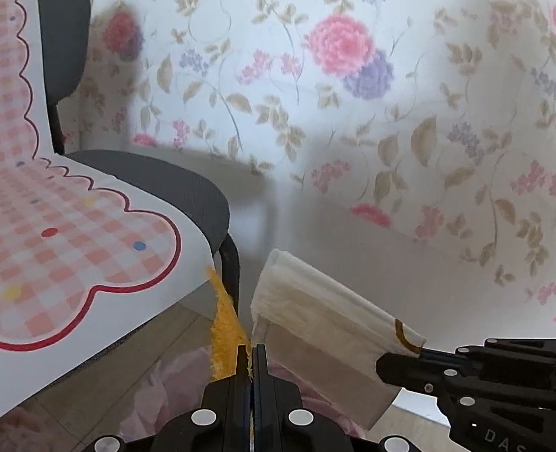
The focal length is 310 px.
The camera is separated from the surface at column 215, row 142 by fifty-eight centimetres.
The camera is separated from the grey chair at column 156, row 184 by thirty centimetres.
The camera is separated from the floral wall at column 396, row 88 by forty-three centimetres.
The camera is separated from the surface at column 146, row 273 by twenty centimetres.
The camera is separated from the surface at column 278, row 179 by fifty-six centimetres.
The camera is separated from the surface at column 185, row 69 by fifty-four centimetres.
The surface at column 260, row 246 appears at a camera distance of sixty-three centimetres.
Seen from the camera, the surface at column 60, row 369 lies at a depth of thirteen centimetres.
